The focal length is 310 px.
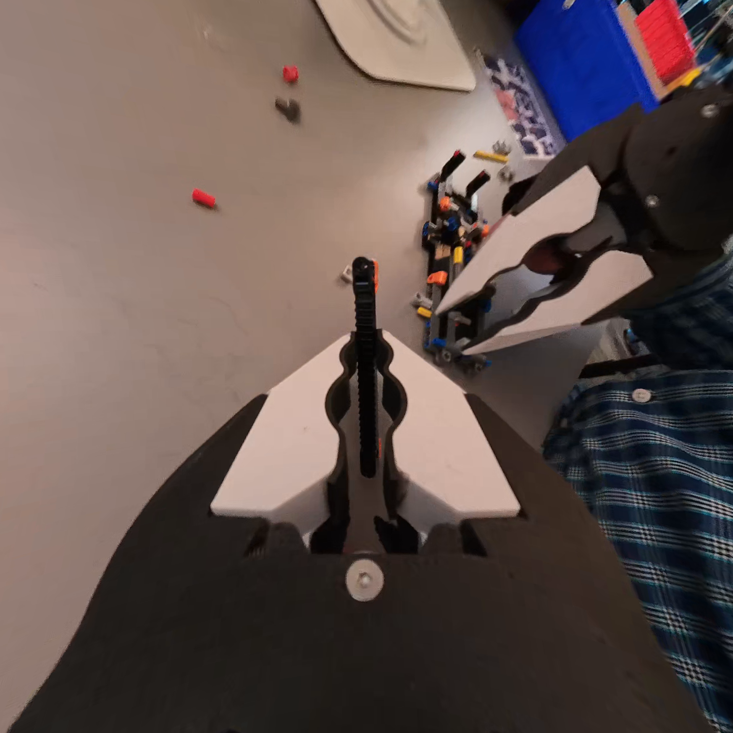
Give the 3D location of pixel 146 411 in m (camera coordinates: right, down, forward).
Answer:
(-0.089, 0.018, 0.124)

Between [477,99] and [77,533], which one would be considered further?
[477,99]

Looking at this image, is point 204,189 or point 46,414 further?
point 204,189

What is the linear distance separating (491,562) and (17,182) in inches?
7.79

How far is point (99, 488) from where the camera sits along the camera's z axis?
0.111 m

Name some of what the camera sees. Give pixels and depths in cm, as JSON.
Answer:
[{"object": "long black toothed rack", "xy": [365, 301], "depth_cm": 12.9}, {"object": "blue bin", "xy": [583, 67], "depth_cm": 48.2}, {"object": "white board", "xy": [396, 39], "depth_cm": 29.5}]

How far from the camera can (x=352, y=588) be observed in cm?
5.1

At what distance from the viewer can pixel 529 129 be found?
45.4 cm

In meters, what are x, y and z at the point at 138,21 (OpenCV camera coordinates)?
(-0.119, -0.179, 0.160)

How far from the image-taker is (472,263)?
174 mm

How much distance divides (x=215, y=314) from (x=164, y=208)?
0.055 m

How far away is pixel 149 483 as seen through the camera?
119mm

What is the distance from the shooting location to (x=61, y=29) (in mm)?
139

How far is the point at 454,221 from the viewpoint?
243mm

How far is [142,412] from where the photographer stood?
0.123 meters

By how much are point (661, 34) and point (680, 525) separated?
6.557ft

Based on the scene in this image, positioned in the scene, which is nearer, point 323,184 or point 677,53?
point 323,184

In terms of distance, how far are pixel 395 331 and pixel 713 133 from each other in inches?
7.04
